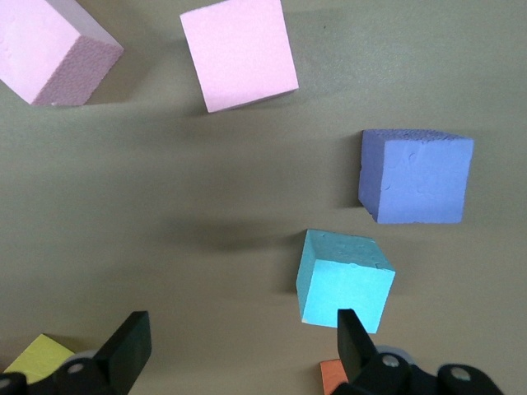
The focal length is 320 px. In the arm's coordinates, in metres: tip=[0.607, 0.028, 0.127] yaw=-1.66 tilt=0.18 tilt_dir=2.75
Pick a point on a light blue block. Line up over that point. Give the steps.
Light blue block: at (346, 284)
Where the gripper would land: (259, 222)
Offset right in the picture ≈ 0.069 m
Offset up in the picture ≈ -0.028 m
Picture right, in the arm's axes = (cos(yaw), sin(yaw)) = (cos(-1.66), sin(-1.66)) = (-0.089, -0.996)
Picture up, in the arm's axes = (-sin(yaw), cos(yaw)) = (0.996, -0.089)
Move = offset right · picture right + offset up · picture up = 0.069 · (-0.089, -0.996) + (-0.028) · (0.996, -0.089) = (-0.034, -0.066) m
Target = tip + move = (0.607, 0.028) + (-0.034, -0.066) = (0.573, -0.038) m
Length of the move = √((-0.034)² + (-0.066)²) = 0.074 m
Lined up already (within 0.02 m)? 0.074 ≥ 0.02, so no
